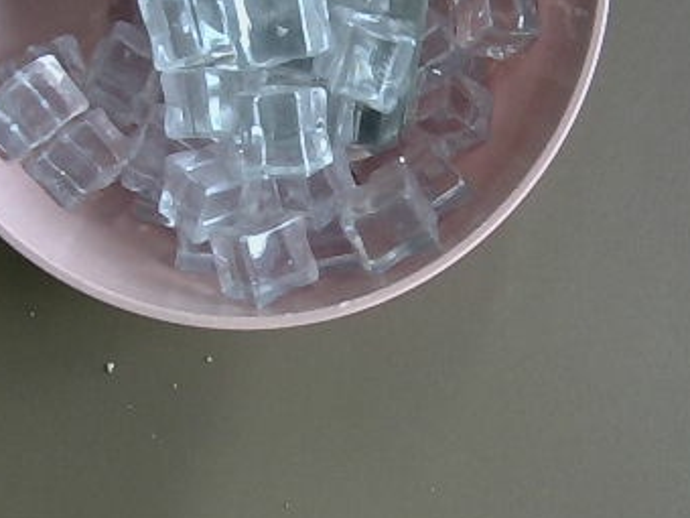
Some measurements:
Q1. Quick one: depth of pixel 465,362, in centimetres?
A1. around 35.2 centimetres

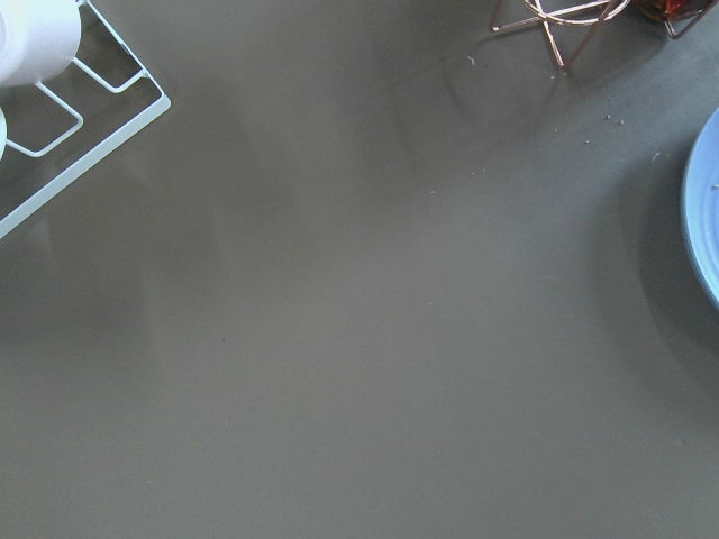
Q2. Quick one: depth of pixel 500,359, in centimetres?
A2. around 36.3 centimetres

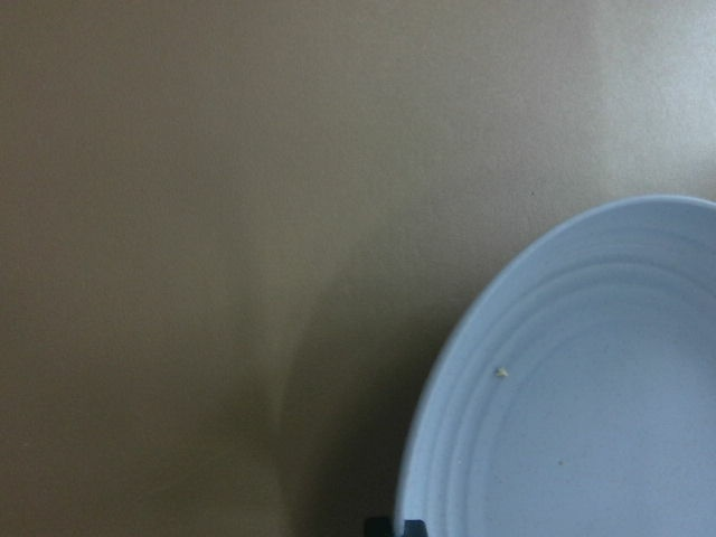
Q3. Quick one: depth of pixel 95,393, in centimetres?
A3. around 16.0 centimetres

